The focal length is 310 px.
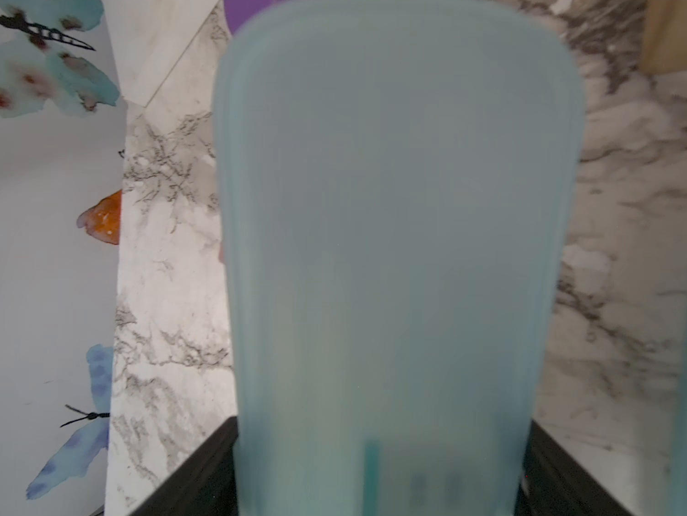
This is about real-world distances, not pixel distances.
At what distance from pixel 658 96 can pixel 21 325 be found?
460 millimetres

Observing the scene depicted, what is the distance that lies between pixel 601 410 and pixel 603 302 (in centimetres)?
3.5

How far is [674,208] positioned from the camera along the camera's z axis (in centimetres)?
8.8

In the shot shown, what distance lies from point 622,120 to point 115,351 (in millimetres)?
383

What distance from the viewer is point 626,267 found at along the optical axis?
0.095 m

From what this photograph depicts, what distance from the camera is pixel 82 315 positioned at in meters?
0.338

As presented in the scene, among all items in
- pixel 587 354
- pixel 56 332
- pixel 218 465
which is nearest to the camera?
pixel 218 465

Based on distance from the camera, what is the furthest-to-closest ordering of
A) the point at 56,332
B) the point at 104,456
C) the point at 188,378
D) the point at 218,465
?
the point at 104,456
the point at 56,332
the point at 188,378
the point at 218,465

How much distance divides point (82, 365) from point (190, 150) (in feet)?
0.858

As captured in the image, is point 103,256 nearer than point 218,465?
No

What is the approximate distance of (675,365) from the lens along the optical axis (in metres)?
0.088

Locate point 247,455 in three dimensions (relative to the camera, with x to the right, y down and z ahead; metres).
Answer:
(-0.024, 0.046, 0.079)

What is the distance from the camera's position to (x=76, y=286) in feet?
1.091

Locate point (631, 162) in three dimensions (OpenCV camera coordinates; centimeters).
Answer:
(9.6, -3.0, 9.5)

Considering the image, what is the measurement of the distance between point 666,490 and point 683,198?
8.6cm

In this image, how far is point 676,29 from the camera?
0.076 m

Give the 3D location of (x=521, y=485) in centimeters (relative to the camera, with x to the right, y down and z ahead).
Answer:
(4.6, 5.5, 7.6)

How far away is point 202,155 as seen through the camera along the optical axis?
0.739ft

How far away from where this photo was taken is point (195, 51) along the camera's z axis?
0.230 metres

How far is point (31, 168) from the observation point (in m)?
0.301

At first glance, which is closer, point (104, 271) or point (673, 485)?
point (673, 485)

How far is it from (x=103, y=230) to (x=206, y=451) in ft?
1.144

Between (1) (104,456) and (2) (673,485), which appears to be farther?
(1) (104,456)
